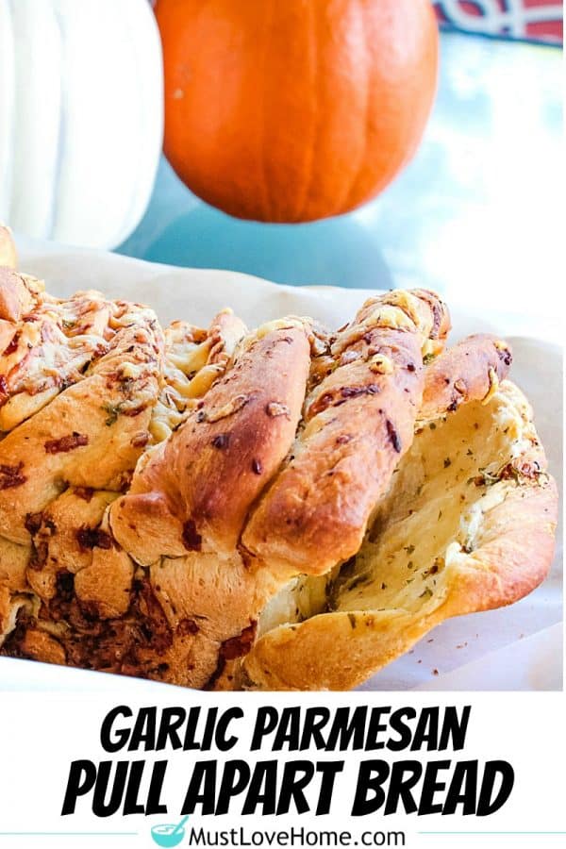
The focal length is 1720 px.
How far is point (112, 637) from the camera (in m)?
0.441
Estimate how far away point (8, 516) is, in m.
0.434
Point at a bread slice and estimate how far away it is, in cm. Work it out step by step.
Position in the image: (422, 550)
Endpoints: (269, 689), (538, 440)
Span in pixels = sqrt((538 - 269)^2 + (689 - 440)^2) = 367 px
Actual span ≈ 9.5 cm
Depth = focal length * actual span / span in pixels = 1720 * 9.5 / 367 = 44.5 cm
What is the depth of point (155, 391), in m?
0.447
